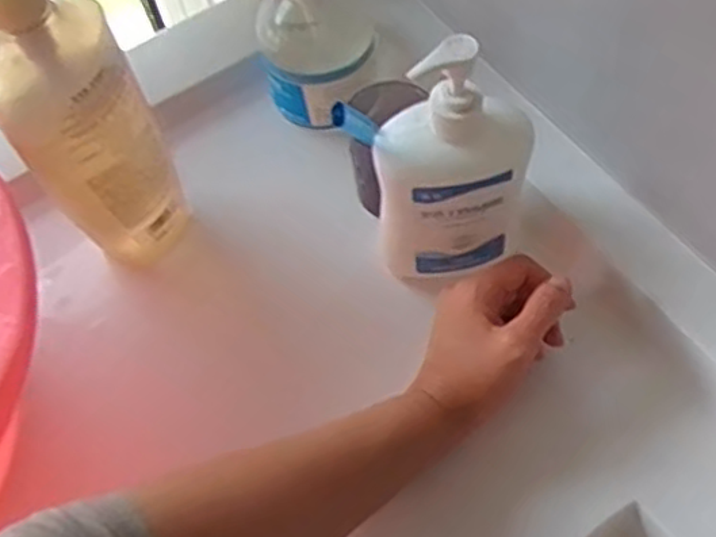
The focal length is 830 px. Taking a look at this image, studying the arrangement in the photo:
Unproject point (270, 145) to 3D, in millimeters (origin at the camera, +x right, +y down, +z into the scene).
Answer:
(-69, -98, 670)

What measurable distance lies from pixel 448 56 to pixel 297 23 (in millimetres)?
198

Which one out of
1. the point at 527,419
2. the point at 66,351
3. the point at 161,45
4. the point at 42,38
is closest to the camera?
the point at 42,38

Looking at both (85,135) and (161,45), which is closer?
(85,135)

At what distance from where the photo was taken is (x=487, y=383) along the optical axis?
46.3 cm

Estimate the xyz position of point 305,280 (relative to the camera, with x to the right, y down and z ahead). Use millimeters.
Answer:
(-43, 10, 700)

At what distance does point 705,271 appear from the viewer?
492 mm

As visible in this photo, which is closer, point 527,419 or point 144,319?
point 527,419

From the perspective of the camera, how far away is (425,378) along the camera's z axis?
493mm

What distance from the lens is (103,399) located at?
2.136 ft

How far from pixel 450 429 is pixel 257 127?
31.6 cm

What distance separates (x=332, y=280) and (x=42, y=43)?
0.324 metres

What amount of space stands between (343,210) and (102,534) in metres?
0.399

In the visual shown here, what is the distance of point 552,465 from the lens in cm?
49.6

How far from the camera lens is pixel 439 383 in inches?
18.90

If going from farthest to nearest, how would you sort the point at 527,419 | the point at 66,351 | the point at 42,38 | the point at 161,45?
the point at 161,45, the point at 66,351, the point at 527,419, the point at 42,38

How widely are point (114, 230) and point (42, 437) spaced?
0.179 meters

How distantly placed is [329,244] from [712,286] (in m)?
0.323

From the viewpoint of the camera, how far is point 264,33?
2.022 ft

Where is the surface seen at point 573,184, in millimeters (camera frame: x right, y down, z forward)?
(158, -62, 595)

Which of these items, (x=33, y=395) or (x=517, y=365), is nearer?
(x=517, y=365)

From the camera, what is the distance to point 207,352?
26.73 inches

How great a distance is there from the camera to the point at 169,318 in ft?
2.122
